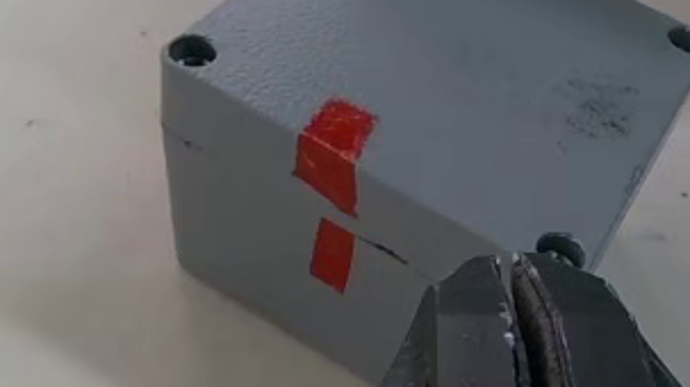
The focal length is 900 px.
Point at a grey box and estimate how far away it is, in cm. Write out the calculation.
Pixel: (520, 89)
Endpoints: (199, 24), (604, 245)
Span in pixels = sqrt((604 - 199)**2 + (245 - 24)**2) = 461 px
Actual span ~ 7.7 cm
Depth = focal length * actual span / span in pixels = 900 * 7.7 / 461 = 15.0 cm
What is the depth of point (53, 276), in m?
0.180
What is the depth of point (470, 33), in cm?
16.2
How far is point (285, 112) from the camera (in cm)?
14.4
